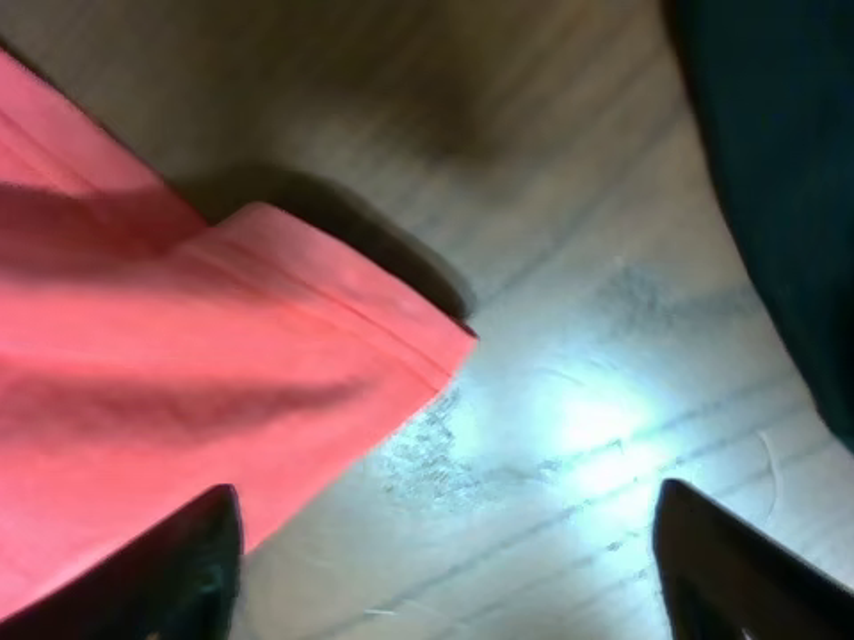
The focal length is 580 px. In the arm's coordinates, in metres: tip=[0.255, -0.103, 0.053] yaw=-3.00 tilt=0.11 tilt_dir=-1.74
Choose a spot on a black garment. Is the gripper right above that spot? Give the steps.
Black garment: pixel (853, 91)
Spot straight below the gripper: (436, 368)
Offset right in the image ~ 0.087 m
Offset up in the image ~ 0.069 m
Image right, in the arm's axes = (cos(yaw), sin(yaw)) = (cos(-3.00), sin(-3.00)) = (-0.990, -0.141)
Image up, in the arm's axes = (-sin(yaw), cos(yaw)) = (0.141, -0.990)
Move = offset right * image right + offset up * image up = 0.087 * (-0.990, -0.141) + 0.069 * (0.141, -0.990) = (-0.076, -0.081) m
Goal = tip + move = (0.255, -0.103) + (-0.076, -0.081) = (0.179, -0.184) m
Length of the move = sqrt((-0.076)**2 + (-0.081)**2) = 0.111 m
Lined up (within 0.02 m)? 0.111 >= 0.02, so no
